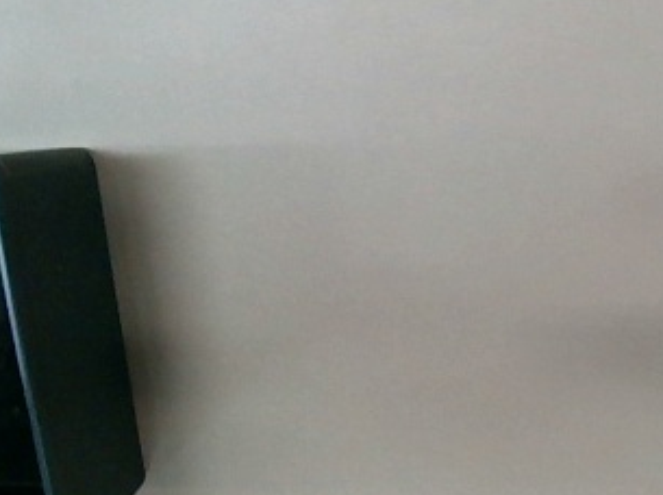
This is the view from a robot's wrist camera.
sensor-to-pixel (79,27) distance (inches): 20.0
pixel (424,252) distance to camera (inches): 18.8
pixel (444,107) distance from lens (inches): 17.9
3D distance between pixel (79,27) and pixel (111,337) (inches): 7.2
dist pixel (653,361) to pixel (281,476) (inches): 9.5
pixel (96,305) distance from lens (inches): 20.4
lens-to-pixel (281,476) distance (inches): 21.3
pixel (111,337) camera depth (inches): 21.0
